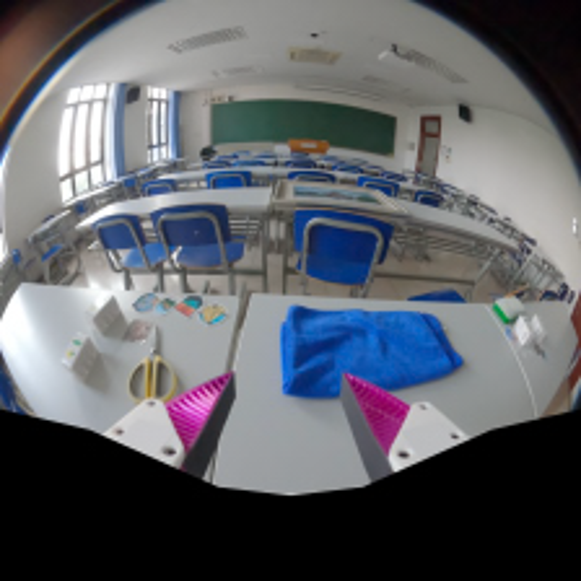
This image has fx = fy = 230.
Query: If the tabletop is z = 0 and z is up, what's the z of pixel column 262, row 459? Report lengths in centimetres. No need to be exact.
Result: Its height is 0 cm.
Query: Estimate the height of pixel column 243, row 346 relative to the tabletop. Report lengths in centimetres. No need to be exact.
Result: It's 0 cm up.
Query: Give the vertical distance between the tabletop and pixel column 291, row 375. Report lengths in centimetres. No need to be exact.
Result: Its height is 3 cm.
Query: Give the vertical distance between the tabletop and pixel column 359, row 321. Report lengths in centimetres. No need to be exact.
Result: Its height is 2 cm.
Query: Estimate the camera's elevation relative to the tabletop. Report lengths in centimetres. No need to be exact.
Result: It's 27 cm up.
